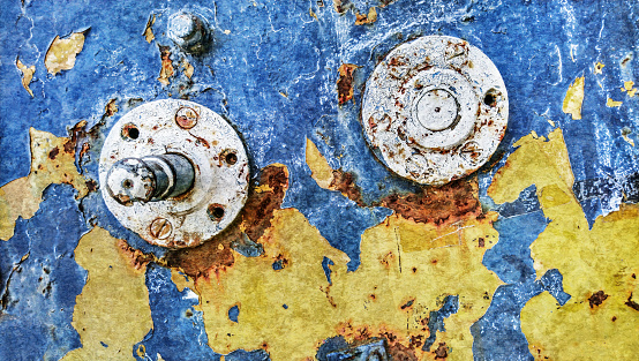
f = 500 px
A gripper closing on the metal flange plate seen at (435, 110) needs an opening of about 8 cm.
The physical width of the mounting bolt seen at (150, 178) comes out to 2 cm.
To fit around the round metal disc seen at (205, 162), the fingers should spread 8 cm.
To grasp the rusty bolt seen at (188, 31), the gripper must open about 2 cm.
Of the metal flange plate seen at (435, 110) and the mounting bolt seen at (150, 178), nearest the camera position is the mounting bolt.
